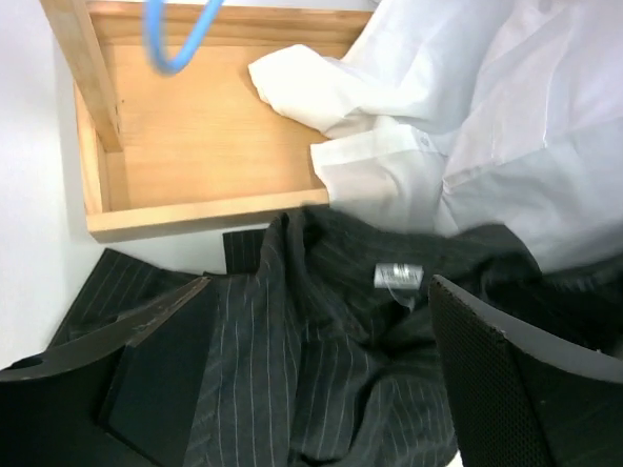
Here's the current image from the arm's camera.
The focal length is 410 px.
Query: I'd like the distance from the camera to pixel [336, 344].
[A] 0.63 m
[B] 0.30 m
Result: B
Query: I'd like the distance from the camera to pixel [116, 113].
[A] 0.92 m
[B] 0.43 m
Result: B
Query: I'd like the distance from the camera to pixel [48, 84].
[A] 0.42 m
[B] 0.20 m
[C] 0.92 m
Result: A
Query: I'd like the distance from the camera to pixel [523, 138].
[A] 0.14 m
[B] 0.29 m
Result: B
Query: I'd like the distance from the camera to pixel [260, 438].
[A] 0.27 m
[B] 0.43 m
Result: A
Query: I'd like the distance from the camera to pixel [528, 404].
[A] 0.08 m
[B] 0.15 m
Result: A
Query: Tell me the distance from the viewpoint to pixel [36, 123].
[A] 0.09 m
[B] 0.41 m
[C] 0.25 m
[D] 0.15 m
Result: B
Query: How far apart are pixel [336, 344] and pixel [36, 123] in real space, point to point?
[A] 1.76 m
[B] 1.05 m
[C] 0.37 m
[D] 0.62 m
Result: C
